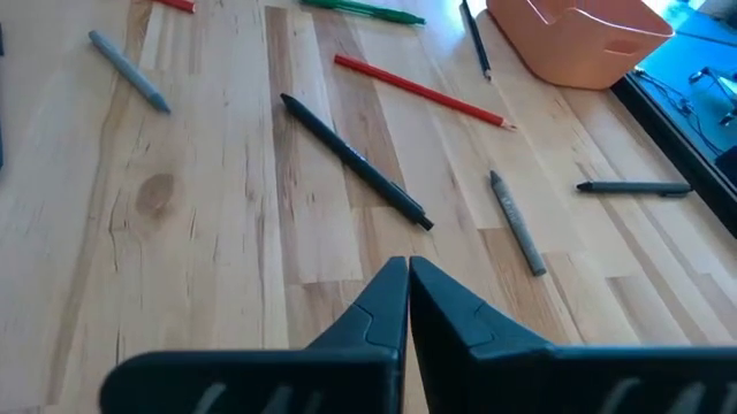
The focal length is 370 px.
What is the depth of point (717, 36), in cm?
385.7
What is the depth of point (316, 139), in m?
0.26
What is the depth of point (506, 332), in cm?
6.3
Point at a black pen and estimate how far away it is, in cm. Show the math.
Location: (387, 189)
Endpoints: (281, 95), (431, 227)
Apparent size = √((431 − 281)² + (227 − 95)²) = 200 px
Actual size ≈ 14.3 cm
Depth = focal length × actual size / apparent size = 370 × 14.3 / 200 = 26.5 cm
